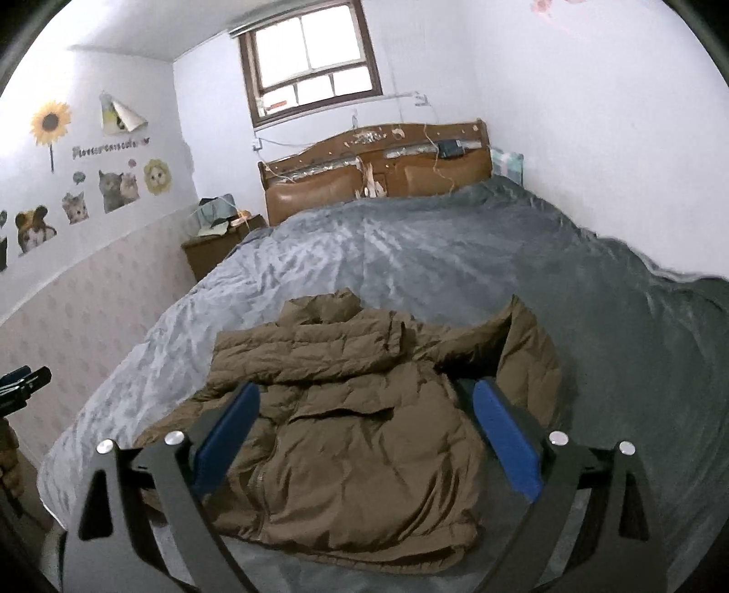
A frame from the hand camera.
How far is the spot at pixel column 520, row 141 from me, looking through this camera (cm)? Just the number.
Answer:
129
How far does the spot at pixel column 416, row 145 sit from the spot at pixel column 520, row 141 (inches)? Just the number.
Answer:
31
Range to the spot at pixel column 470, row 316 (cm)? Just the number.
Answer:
63
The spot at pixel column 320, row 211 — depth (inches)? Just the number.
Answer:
69
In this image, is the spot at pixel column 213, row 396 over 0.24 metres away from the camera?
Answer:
yes
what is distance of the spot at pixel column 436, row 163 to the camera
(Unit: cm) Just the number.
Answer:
180
